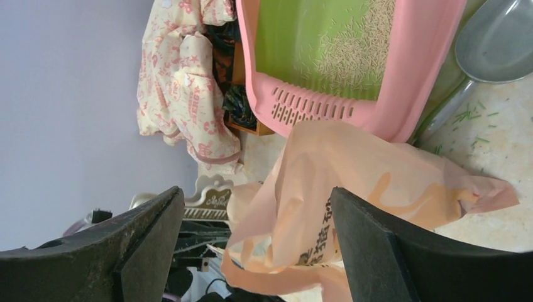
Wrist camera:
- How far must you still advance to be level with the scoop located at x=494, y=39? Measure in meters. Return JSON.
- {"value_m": 0.191}
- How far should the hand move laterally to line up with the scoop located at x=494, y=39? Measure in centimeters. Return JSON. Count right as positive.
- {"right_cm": 24.3}
